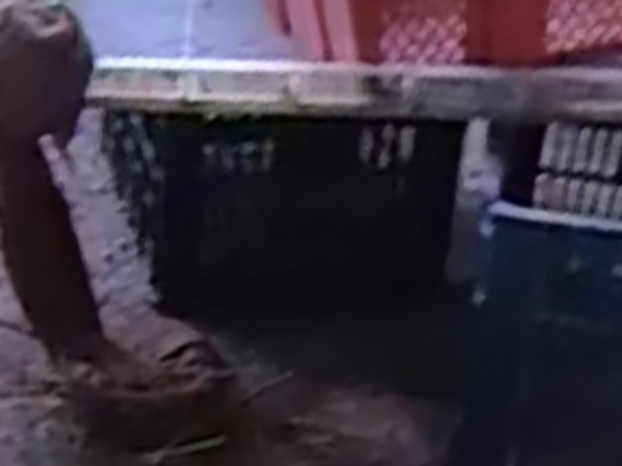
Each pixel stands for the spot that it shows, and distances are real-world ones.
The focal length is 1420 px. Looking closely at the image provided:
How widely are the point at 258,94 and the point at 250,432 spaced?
0.26 m

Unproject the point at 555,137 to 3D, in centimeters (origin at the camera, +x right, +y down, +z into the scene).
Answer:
(20.9, -8.1, 128.6)

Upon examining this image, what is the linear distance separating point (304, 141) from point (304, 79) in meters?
0.24

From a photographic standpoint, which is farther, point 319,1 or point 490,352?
point 319,1

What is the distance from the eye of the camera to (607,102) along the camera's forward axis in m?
1.17

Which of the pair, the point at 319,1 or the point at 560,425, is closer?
the point at 560,425

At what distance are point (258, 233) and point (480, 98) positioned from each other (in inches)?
12.04

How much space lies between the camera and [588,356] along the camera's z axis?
3.470ft

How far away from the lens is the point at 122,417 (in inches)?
45.90

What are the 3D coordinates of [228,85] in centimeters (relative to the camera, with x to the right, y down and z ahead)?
(-6.3, -11.1, 109.2)

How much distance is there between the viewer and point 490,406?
3.572ft

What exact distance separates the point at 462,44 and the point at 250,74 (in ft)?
0.58

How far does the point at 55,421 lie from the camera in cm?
119.8

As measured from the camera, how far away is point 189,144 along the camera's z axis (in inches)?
53.96

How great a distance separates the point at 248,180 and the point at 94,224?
9.12 inches

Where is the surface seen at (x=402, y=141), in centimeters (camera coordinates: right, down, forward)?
(8.0, -8.1, 131.0)

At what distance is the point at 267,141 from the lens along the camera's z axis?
136.2 cm

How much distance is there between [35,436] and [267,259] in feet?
1.02

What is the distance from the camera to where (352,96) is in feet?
3.75

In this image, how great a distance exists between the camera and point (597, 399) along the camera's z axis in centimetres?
106.6
